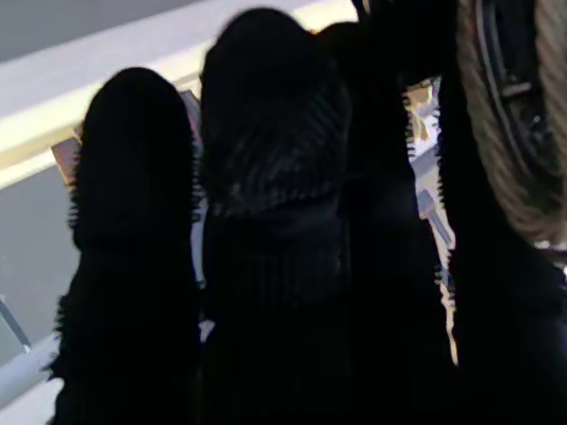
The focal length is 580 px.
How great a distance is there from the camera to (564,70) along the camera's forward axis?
0.08m

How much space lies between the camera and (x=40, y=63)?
15.29 inches

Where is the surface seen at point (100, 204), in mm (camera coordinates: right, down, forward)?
(-29, -2, 102)

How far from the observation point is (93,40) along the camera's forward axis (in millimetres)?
408

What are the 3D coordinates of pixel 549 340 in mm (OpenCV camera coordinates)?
(53, 25, 111)

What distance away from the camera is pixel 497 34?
0.270 ft

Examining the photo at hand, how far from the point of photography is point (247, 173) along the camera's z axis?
7.6 centimetres

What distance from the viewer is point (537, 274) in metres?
0.11

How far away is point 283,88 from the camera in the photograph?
7.5 cm

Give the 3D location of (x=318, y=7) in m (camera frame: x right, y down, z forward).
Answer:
(0.032, -0.185, 0.511)

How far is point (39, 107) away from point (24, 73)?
0.95 inches

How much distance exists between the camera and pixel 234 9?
0.47 meters

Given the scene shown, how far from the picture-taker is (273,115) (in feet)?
0.24

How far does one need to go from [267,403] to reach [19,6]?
1.270 feet
